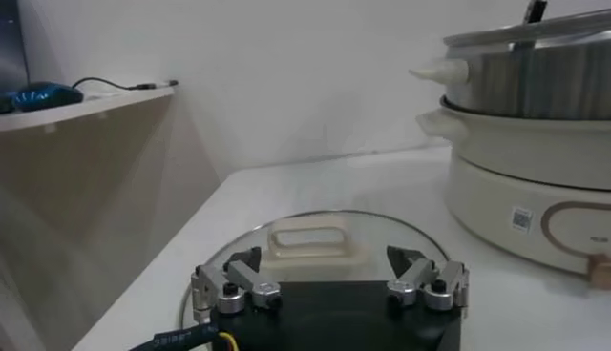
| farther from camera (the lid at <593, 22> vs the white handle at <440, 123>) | the white handle |
